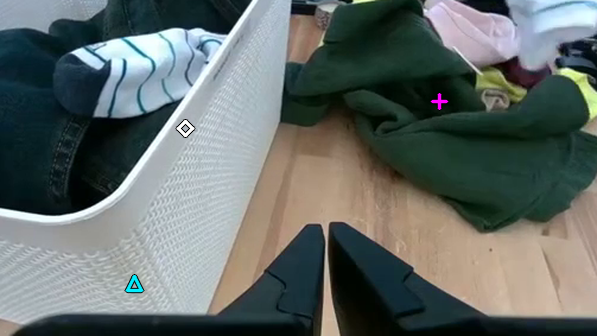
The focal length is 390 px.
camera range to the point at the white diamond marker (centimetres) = 19.3
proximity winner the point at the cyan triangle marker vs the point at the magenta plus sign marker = point at the cyan triangle marker
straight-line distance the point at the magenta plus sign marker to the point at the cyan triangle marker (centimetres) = 40.1
